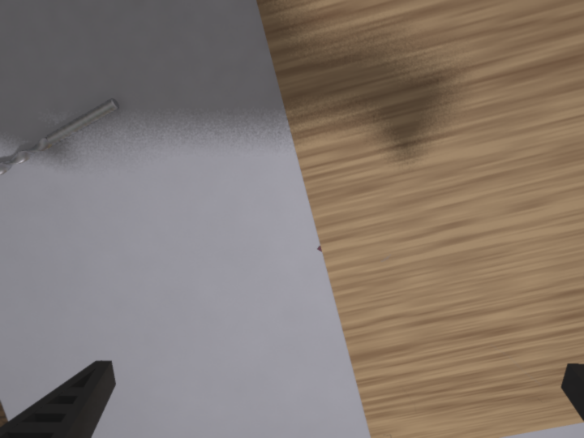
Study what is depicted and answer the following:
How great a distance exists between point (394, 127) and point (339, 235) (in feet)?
0.16

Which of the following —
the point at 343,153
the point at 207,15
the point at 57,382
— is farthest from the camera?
the point at 57,382

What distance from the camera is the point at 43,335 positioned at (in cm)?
20.8

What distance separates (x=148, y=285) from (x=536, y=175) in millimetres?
162

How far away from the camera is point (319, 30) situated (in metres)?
0.15

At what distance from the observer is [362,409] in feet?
0.75

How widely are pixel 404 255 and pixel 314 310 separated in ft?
0.15

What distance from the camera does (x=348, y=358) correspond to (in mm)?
216

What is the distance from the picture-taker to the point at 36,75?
6.31 inches

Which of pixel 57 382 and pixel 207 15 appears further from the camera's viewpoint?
pixel 57 382

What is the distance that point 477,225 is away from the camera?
0.611ft

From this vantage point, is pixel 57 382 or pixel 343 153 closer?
pixel 343 153

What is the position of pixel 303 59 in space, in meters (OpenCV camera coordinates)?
(0.004, -0.054, 0.159)

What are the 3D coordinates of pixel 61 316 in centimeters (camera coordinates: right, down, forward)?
(-10.1, 4.3, 20.4)

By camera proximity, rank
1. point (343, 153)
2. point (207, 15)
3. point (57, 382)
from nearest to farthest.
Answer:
point (207, 15) → point (343, 153) → point (57, 382)

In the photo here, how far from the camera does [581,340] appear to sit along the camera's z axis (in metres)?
0.21

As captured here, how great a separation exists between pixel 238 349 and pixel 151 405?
0.184ft

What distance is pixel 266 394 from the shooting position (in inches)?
8.85

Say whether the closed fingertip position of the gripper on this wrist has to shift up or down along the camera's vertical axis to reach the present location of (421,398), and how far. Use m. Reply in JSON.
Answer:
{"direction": "down", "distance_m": 0.051}

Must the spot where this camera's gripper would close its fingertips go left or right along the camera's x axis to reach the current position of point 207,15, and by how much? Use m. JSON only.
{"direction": "left", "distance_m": 0.039}

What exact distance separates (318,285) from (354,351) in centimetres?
4.0

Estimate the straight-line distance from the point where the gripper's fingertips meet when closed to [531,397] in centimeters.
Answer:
16.6

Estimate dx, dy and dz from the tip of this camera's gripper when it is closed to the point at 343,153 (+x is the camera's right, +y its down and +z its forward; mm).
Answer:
(8, -61, 64)

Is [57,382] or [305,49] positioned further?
[57,382]

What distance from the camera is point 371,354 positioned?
0.702 feet

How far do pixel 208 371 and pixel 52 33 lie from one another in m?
0.15

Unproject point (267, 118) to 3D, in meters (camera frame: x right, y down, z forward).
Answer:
(-0.009, -0.036, 0.167)
